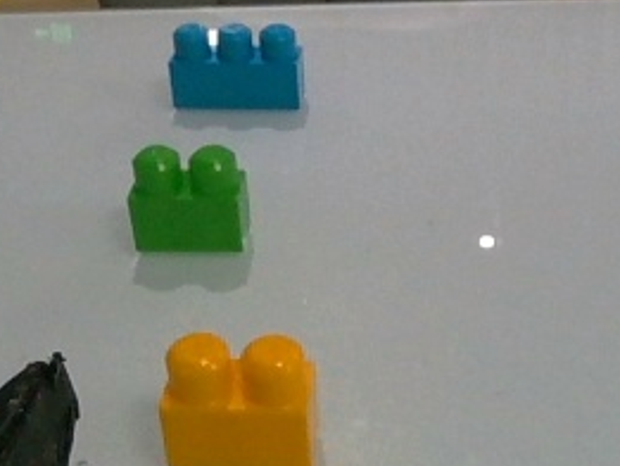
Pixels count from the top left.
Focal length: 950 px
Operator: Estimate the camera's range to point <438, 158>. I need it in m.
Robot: 0.639 m.
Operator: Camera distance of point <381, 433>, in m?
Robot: 0.440 m.
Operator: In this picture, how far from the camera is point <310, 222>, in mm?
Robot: 582 mm.
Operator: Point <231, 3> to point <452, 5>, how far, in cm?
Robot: 26.2 cm.
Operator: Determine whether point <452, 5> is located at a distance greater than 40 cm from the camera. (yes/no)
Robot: Yes.
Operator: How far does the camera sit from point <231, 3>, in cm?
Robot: 101.6 cm.
